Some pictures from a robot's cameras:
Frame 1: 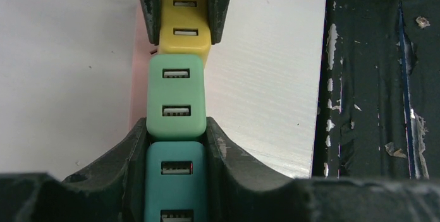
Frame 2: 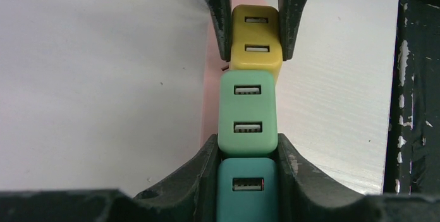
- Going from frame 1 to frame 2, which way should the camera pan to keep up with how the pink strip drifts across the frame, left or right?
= right
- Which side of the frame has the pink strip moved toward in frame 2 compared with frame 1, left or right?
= right
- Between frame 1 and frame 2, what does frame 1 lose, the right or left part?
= left
